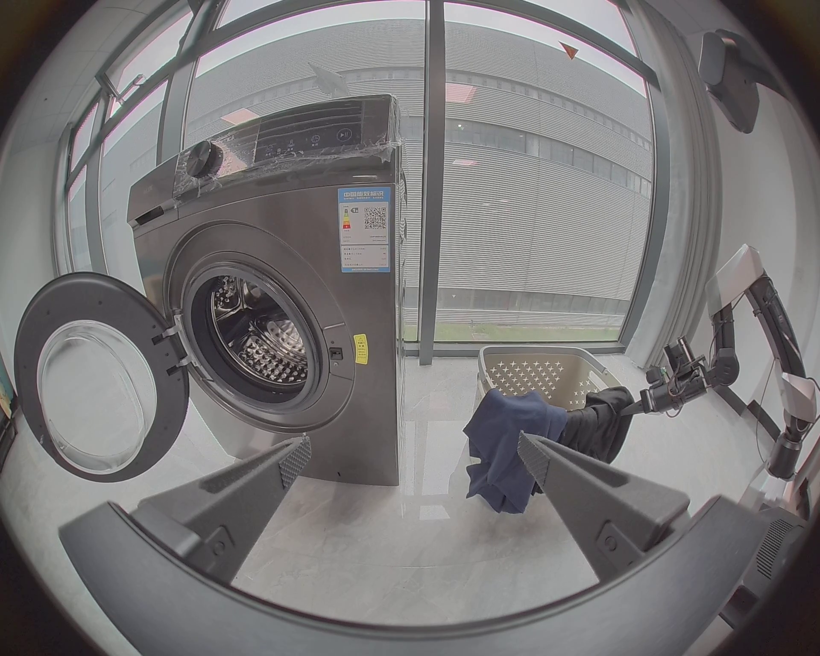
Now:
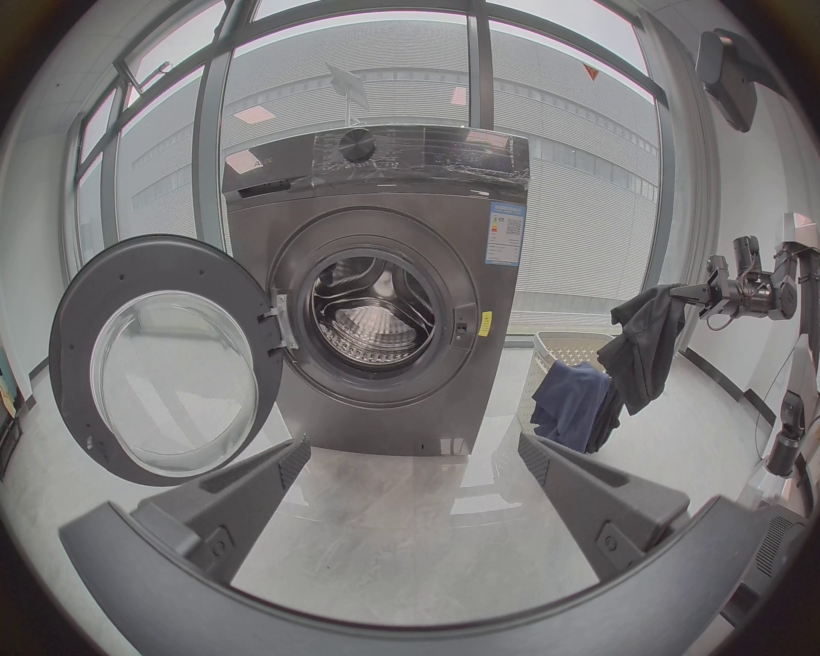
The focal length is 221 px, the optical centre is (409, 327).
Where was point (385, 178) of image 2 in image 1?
[224, 187]
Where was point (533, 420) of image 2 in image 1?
[473, 454]
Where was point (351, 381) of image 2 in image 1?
[249, 402]
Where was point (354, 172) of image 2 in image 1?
[200, 187]
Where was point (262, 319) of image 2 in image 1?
[159, 340]
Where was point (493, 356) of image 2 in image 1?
[382, 384]
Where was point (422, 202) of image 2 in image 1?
[260, 207]
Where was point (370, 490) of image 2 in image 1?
[287, 511]
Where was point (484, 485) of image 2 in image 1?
[407, 522]
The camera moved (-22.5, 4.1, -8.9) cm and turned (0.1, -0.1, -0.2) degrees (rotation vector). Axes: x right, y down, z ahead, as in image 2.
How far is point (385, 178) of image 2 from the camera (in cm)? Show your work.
In image 1: (224, 187)
Lens distortion: too large to triangulate
Depth ≈ 31.7 cm
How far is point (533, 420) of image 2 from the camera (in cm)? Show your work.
In image 1: (473, 454)
Lens distortion: too large to triangulate
Depth ≈ 60.4 cm
